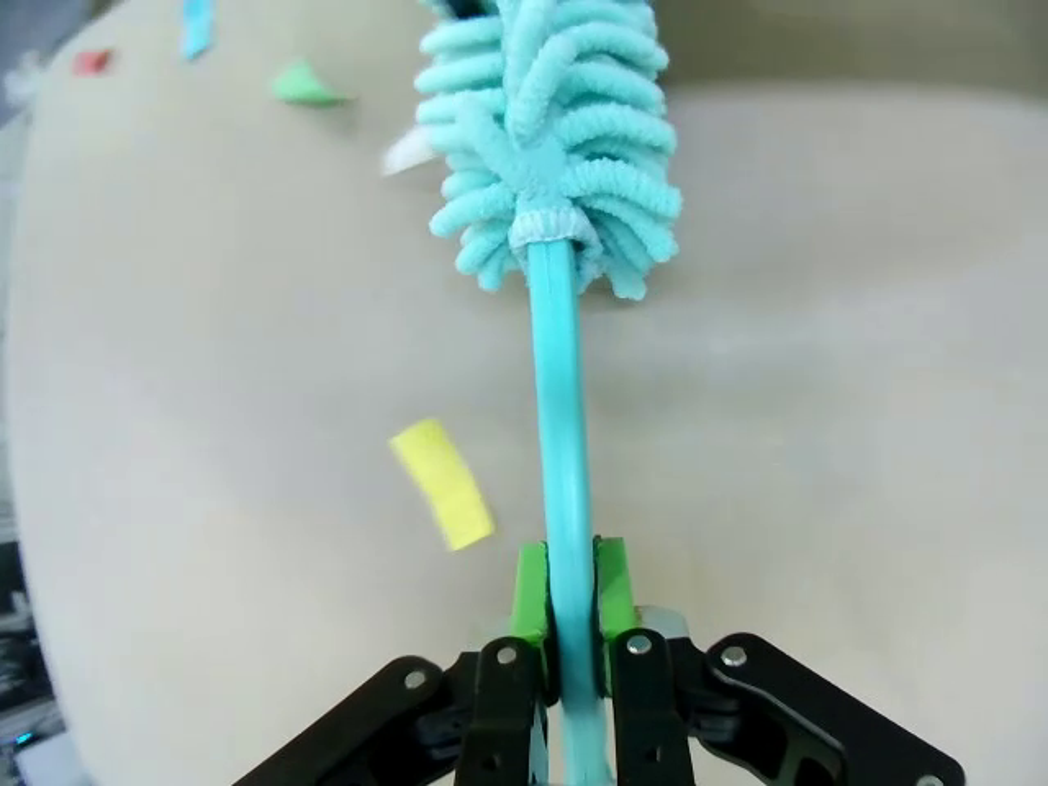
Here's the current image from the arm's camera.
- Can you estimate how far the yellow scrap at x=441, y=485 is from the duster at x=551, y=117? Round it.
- Approx. 6in.
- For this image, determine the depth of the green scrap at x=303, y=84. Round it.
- Approx. 9in.
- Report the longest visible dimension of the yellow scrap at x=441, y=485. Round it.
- Approx. 2in.
